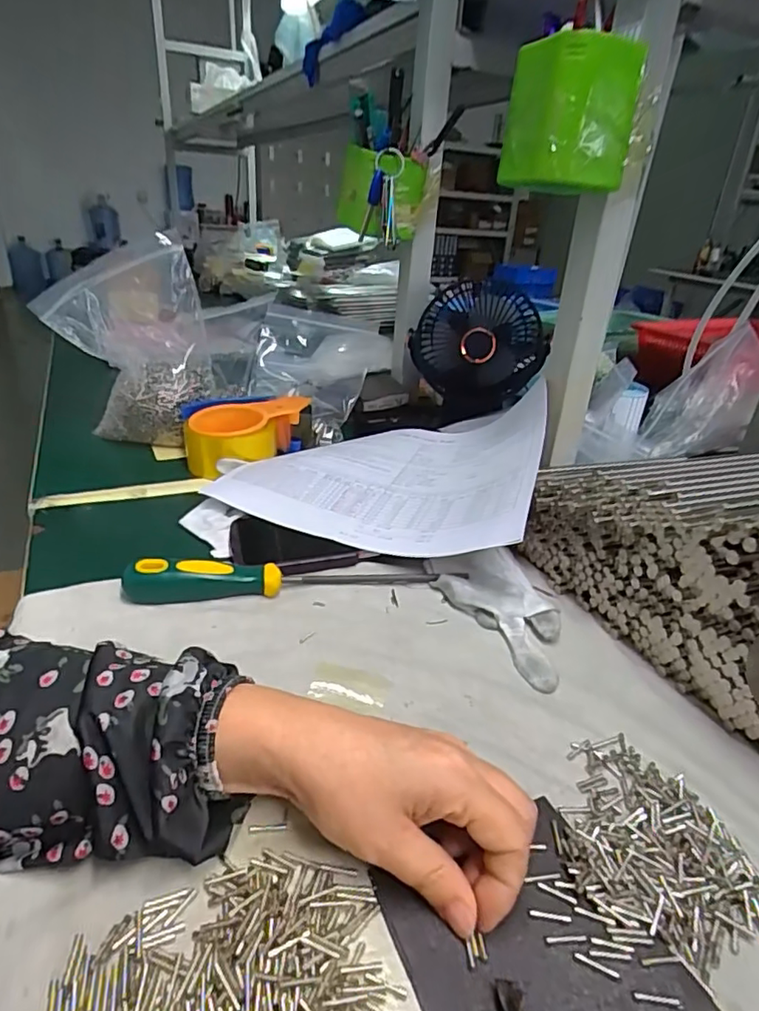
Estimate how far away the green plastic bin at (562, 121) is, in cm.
40.7
